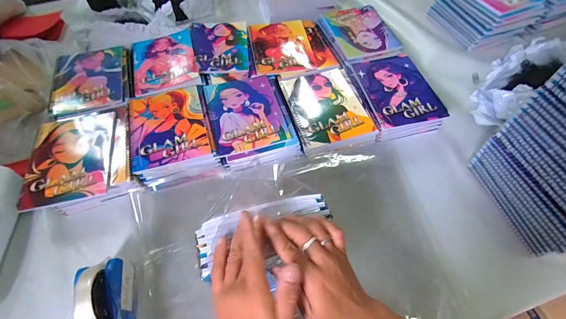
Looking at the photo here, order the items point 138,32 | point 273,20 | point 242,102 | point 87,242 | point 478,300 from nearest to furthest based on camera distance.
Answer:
point 478,300
point 87,242
point 242,102
point 138,32
point 273,20

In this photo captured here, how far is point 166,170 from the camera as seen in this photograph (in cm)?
54.4

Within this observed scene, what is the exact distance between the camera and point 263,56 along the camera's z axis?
2.295 feet

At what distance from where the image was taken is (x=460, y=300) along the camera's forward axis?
0.45 metres

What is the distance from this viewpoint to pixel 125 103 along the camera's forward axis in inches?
24.37

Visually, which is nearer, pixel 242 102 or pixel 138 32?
pixel 242 102

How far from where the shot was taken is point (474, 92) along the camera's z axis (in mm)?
683

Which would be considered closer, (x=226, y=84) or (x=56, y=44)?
(x=226, y=84)

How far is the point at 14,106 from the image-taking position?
0.59 metres

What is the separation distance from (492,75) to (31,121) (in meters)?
1.04

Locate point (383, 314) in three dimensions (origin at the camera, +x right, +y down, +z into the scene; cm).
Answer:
(10.2, 15.8, 29.0)

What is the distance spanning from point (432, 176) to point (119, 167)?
0.62m

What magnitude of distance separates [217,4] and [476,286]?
102.8 cm

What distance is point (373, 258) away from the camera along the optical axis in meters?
0.51

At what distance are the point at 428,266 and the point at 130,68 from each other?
0.77 m

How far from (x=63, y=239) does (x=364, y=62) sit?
724 mm

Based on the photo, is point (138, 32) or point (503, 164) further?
point (138, 32)

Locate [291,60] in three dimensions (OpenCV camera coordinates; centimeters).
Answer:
(2.1, -24.0, 69.1)

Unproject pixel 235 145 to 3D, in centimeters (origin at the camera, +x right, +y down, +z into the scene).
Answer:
(-9.3, -2.6, 55.7)

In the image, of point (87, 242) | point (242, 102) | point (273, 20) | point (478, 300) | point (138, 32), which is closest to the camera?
point (478, 300)

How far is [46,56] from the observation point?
2.308 ft

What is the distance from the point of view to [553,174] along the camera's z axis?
1.371 feet

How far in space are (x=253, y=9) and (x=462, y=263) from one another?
2.892 feet
